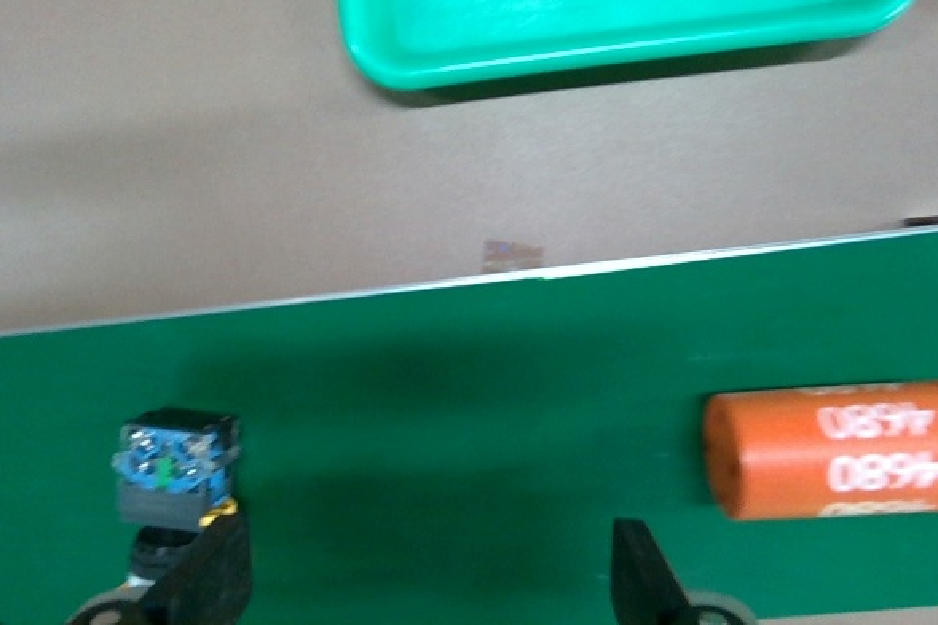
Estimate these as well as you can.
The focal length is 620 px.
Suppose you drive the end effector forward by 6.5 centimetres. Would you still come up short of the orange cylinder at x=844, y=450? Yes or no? No
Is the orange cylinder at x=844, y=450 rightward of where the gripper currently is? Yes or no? Yes
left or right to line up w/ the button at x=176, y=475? Left
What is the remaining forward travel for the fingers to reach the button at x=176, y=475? 0.066 metres
